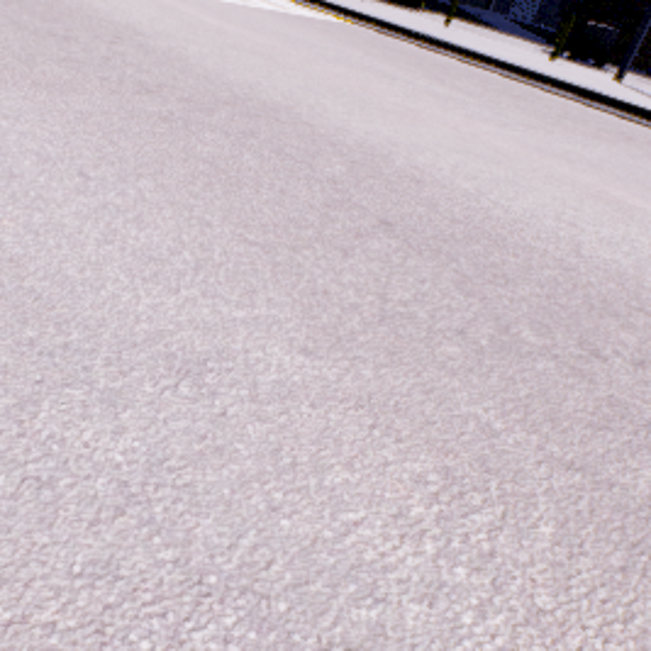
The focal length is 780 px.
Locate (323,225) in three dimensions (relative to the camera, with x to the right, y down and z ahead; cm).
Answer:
(-7, -73, 616)

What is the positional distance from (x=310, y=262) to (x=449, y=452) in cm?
206

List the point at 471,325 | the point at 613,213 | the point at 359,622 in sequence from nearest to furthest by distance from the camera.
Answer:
the point at 359,622, the point at 471,325, the point at 613,213

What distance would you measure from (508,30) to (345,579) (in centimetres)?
3807

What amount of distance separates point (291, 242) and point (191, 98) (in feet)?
13.4

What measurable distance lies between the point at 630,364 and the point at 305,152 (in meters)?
3.96

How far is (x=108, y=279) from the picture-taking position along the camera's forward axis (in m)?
4.19

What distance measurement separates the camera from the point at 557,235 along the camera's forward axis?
25.9ft

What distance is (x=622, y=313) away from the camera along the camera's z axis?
6.33 meters

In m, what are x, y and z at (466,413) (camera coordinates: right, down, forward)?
(0.66, 0.45, 4.10)

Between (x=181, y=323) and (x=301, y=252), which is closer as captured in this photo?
(x=181, y=323)

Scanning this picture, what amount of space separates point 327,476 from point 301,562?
56 centimetres

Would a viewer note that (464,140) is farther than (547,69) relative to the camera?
No

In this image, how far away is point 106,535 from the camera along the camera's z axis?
245 cm

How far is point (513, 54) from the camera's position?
23.4m

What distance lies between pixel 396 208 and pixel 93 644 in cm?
560

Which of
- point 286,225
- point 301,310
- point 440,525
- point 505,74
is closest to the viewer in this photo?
point 440,525

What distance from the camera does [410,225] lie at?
684 cm

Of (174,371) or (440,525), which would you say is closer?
(440,525)

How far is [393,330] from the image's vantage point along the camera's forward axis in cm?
476

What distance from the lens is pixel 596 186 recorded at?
10640mm

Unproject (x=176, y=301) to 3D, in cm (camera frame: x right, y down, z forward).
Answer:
(-82, -13, 421)

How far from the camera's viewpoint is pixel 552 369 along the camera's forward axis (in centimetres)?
495
